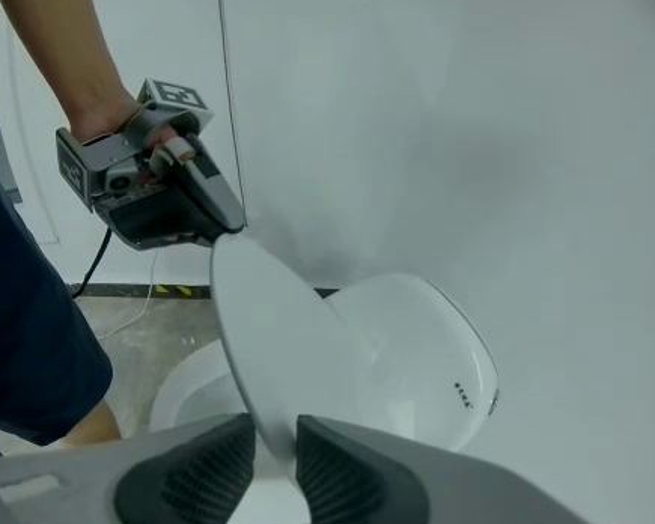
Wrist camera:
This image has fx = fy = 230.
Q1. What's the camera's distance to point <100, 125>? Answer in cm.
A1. Approx. 12.5 cm.

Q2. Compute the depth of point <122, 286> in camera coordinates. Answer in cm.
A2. Approx. 81.4 cm.

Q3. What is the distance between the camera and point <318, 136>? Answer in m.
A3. Approx. 0.771 m.

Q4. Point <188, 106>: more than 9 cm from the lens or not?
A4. Yes.

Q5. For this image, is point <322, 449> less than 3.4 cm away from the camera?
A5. No.

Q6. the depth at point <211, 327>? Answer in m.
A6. Approx. 0.900 m.

